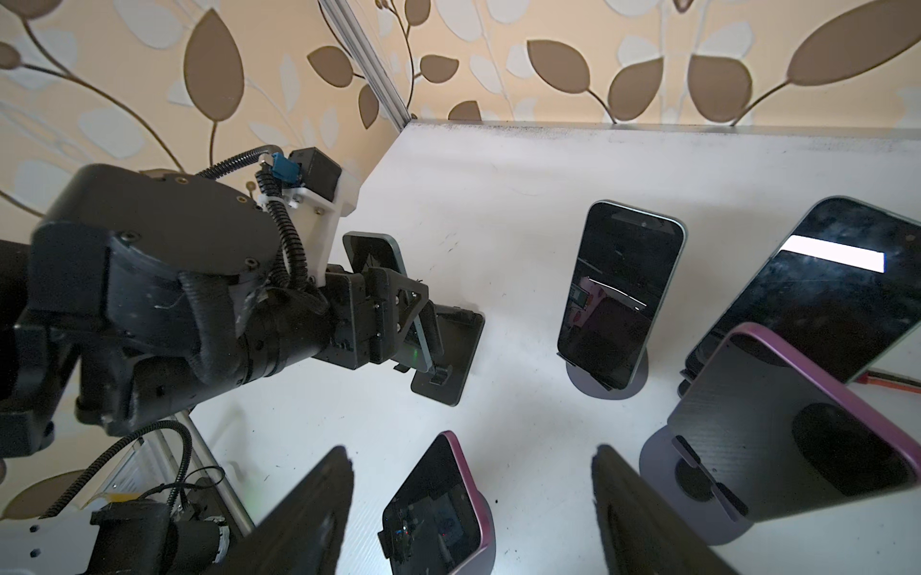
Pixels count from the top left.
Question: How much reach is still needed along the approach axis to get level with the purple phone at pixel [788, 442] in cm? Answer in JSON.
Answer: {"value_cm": 4.6}

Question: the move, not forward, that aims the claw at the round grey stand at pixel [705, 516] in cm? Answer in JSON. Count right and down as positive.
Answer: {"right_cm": 19.2, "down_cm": 19.0}

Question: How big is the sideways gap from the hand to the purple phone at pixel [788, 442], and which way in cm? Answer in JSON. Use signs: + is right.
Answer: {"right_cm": 15.5}

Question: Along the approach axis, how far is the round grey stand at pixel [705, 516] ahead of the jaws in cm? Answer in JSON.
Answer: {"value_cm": 9.4}

